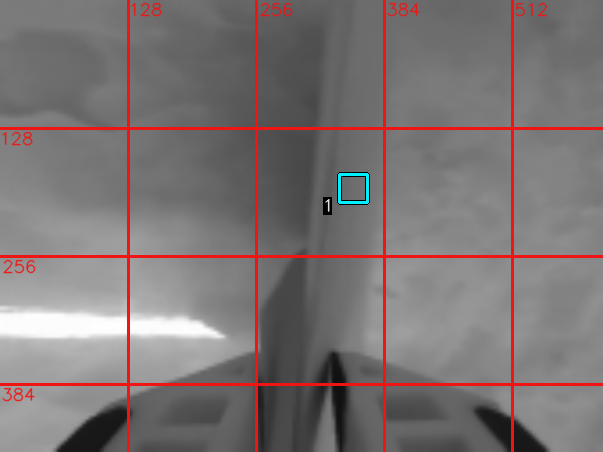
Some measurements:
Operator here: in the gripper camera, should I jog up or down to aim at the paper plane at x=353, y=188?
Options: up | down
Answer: up
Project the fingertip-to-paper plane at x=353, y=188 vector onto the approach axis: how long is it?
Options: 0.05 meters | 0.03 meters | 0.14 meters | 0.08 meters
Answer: 0.08 meters
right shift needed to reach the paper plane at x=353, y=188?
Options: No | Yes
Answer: Yes
